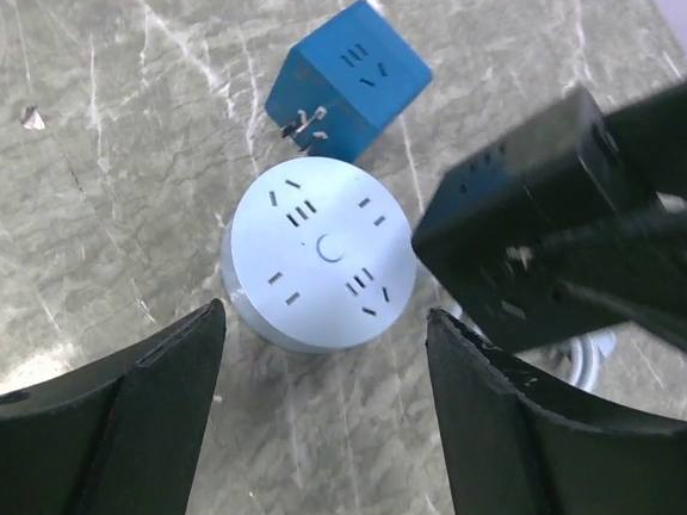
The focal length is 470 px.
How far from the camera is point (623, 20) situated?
0.47m

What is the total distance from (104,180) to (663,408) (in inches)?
15.97

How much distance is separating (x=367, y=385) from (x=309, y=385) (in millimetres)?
34

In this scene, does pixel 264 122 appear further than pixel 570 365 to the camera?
No

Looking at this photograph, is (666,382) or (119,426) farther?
(666,382)

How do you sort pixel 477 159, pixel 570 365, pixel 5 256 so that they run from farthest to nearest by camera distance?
pixel 570 365 → pixel 5 256 → pixel 477 159

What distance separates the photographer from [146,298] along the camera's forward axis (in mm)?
222

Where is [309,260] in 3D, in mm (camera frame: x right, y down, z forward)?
(-17, 2, 230)

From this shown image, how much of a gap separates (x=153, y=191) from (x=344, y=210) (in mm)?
98

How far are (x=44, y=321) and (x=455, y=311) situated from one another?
0.22 meters

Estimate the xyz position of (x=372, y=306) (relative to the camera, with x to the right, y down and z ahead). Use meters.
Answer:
(0.015, 0.025, 0.237)

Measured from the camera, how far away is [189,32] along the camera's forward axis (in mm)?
268

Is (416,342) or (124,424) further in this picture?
(416,342)

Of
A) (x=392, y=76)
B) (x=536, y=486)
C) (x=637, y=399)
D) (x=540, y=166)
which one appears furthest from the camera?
(x=637, y=399)

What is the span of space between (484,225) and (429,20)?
275mm

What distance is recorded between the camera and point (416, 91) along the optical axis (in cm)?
24.7

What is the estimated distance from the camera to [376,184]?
0.26 metres

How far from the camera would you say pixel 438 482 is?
257 millimetres

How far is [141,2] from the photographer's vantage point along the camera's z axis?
26.1cm

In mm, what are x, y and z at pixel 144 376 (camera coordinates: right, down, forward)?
(-39, 23, 91)

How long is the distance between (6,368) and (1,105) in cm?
12.3

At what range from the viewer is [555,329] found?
5.79 inches

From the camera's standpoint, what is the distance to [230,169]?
0.841 ft
